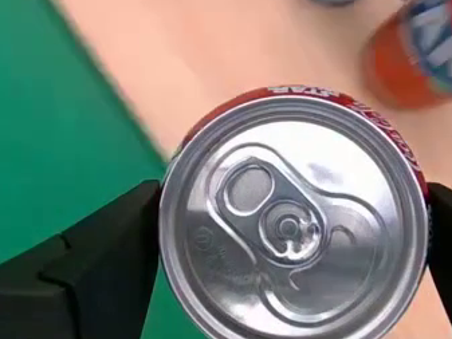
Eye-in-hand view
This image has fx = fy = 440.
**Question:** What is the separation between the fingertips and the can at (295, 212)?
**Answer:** 3.1cm

